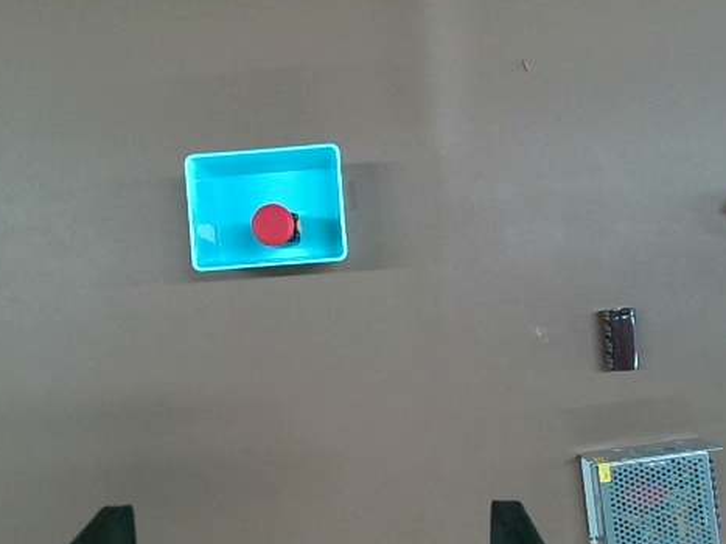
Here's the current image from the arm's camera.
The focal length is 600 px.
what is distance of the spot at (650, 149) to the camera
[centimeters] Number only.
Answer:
62.5
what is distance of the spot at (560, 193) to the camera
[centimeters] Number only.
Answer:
62.4
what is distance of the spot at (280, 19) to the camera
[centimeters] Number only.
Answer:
62.7
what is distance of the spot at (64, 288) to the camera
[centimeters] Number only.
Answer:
62.3
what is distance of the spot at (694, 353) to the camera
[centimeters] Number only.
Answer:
62.1
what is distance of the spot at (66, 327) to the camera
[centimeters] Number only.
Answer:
62.2
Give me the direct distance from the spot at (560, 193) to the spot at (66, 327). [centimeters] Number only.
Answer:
53.2
